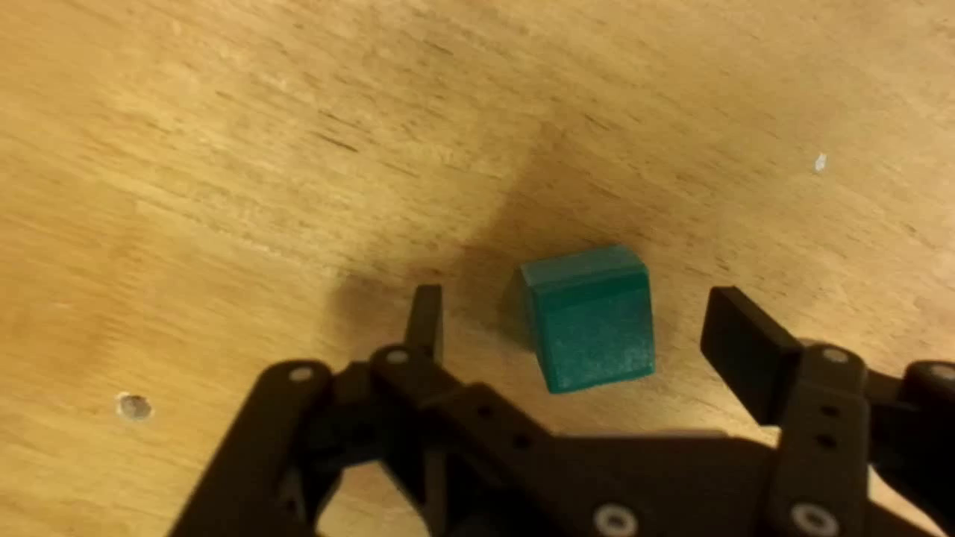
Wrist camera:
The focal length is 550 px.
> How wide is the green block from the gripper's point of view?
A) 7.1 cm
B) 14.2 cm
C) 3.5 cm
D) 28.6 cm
C) 3.5 cm
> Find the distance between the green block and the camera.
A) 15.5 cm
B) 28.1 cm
A) 15.5 cm
